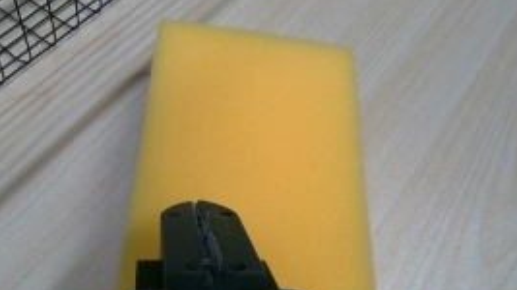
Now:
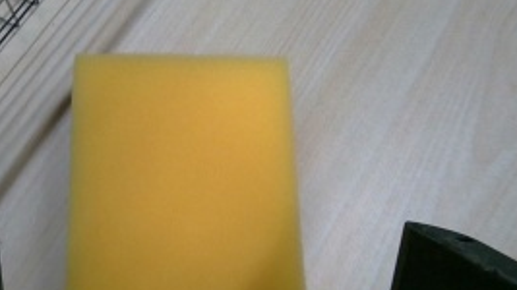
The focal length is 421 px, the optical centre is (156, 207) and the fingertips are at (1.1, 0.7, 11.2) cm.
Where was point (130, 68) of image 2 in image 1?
[210, 35]
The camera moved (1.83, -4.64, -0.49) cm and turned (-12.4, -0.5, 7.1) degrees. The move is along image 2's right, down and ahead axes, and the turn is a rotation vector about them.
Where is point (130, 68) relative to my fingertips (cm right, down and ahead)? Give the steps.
Match in image 1: (210, 35)
Lens distortion: small
Without the rotation = (210, 35) rotated by (12.4, 0.5, -7.1) degrees = (190, -90)
Parallax in y = -90 − 68 = -158 px
Pixels from centre = -90 − 207 = -297 px
Depth = (focal length × move down − pixels from centre × move ahead) ÷ parallax = (421 × (-4.64) − (-297) × (-0.49)) ÷ (-158) = (-1953.44 − 145.53) ÷ (-158) = -2098.97 ÷ (-158) = 13.3 cm
Right of the camera = (x − centre x) × depth ÷ focal length = (130 − 156) × 13.3 ÷ 421 = -0.8 cm
Down from the camera = (y − centre y) × depth ÷ focal length = (68 − 207) × 13.3 ÷ 421 = -4.4 cm
Offset = (right, down, depth) − fingertips = (-0.8, -4.4, 13.3) − (1.1, 0.7, 11.2) = (-1.9, -5.1, 2.1) cm
Would closing now pinch that exact spot? no
